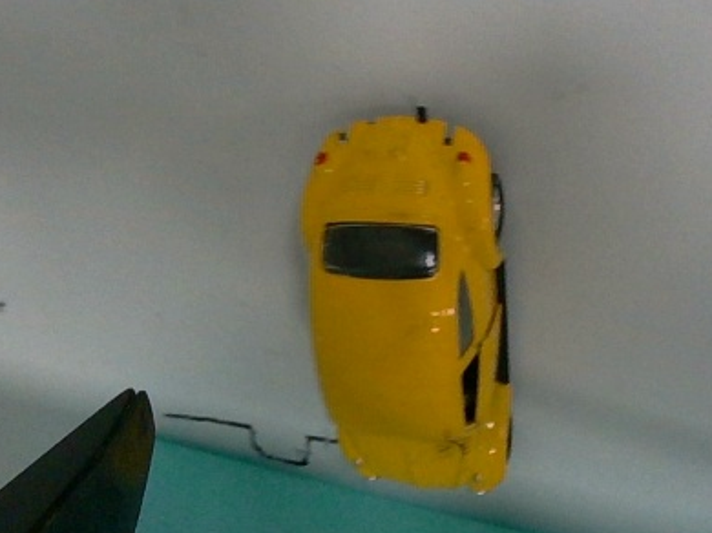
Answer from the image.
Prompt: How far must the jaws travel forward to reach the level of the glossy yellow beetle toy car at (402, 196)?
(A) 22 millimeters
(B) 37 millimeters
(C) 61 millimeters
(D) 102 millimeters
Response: (C) 61 millimeters

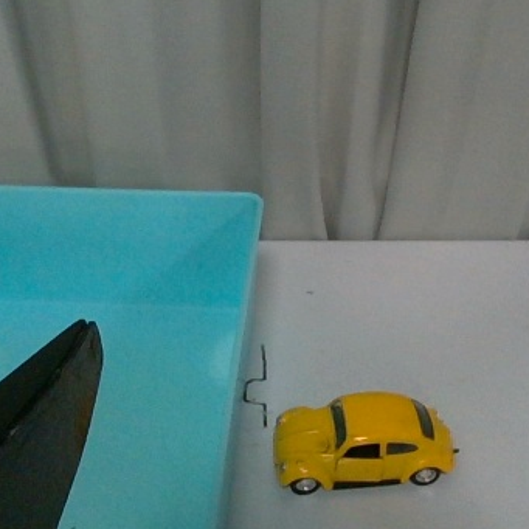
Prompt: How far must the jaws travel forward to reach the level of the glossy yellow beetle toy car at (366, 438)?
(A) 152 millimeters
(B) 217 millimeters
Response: (A) 152 millimeters

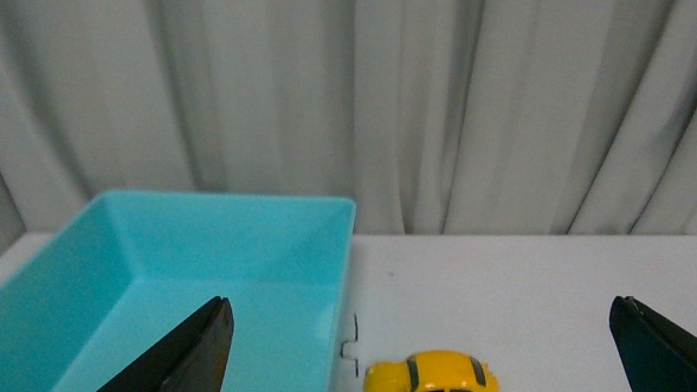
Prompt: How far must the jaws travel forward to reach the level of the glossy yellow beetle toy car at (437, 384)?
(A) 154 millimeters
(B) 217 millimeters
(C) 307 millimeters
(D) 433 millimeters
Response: (A) 154 millimeters

